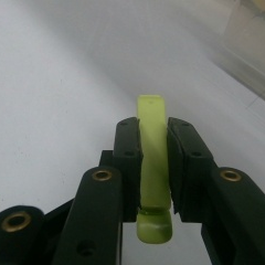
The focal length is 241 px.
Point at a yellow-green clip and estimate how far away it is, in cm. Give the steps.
Pixel: (154, 166)
Edges: (154, 95), (154, 243)
Span in the image = 243 − 95 = 148 px
Physical span ≈ 5.6 cm
Depth = focal length × physical span ÷ span in the image = 241 × 5.6 ÷ 148 = 9.1 cm
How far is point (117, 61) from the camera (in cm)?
17.9
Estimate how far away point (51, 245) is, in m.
0.061
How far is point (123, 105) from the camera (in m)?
0.159
